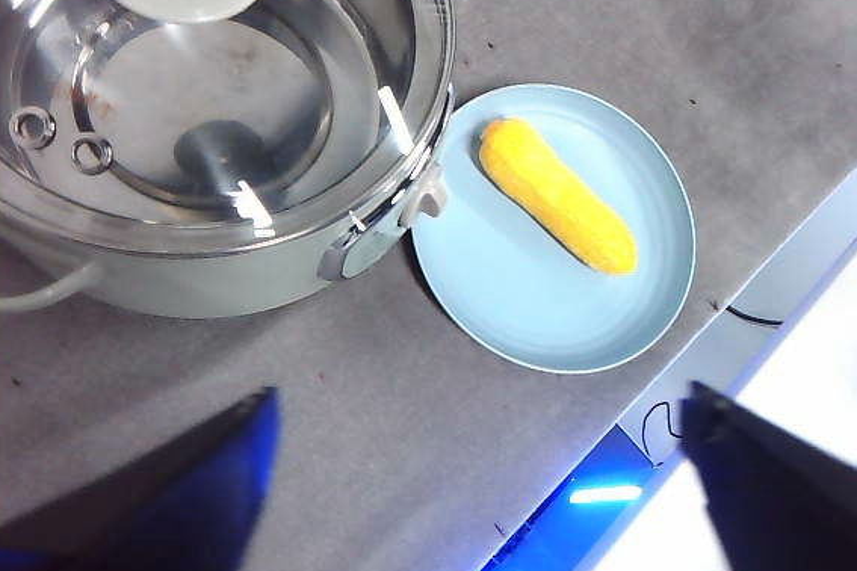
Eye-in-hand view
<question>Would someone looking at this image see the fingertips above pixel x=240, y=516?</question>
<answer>yes</answer>
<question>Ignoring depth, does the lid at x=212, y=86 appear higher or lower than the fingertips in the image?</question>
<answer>higher</answer>
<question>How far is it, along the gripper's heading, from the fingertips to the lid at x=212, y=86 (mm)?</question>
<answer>254</answer>
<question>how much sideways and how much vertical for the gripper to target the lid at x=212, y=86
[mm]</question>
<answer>140 to the left / 35 up</answer>
